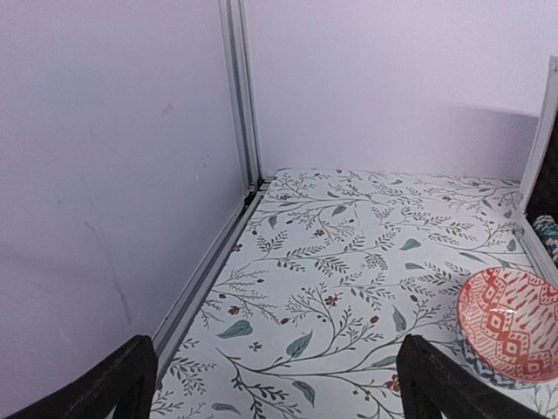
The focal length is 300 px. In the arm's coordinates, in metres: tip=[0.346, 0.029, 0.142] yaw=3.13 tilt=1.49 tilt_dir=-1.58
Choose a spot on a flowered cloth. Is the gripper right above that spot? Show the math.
Flowered cloth: at (348, 262)
Where the gripper would land: below the picture
Gap right in the picture ≈ 0.070 m
Gap up in the picture ≈ 0.195 m
Picture right, in the arm's axes = (cos(yaw), sin(yaw)) = (cos(3.13), sin(3.13)) = (-1.000, 0.012)
Picture up, in the arm's axes = (-sin(yaw), cos(yaw)) = (-0.012, -1.000)
Move = gap right · picture right + gap up · picture up = 0.070 · (-1.000, 0.012) + 0.195 · (-0.012, -1.000) = (-0.072, -0.194) m
Target = tip + move = (0.346, 0.029) + (-0.072, -0.194) = (0.274, -0.165) m
Length of the move = √((-0.072)² + (-0.194)²) = 0.207 m
Lined up (within 0.02 m)? 0.207 ≥ 0.02, so no
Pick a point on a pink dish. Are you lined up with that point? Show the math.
Pink dish: at (511, 323)
Where the gripper would land: below the picture
Gap right in the picture ≈ 0.206 m
Gap up in the picture ≈ 0.062 m
Picture right, in the arm's axes = (cos(yaw), sin(yaw)) = (cos(3.13), sin(3.13)) = (-1.000, 0.012)
Picture up, in the arm's axes = (-sin(yaw), cos(yaw)) = (-0.012, -1.000)
Move = gap right · picture right + gap up · picture up = 0.206 · (-1.000, 0.012) + 0.062 · (-0.012, -1.000) = (-0.207, -0.060) m
Target = tip + move = (0.346, 0.029) + (-0.207, -0.060) = (0.139, -0.031) m
Length of the move = √((-0.207)² + (-0.060)²) = 0.216 m
Lined up (within 0.02 m)? 0.216 ≥ 0.02, so no
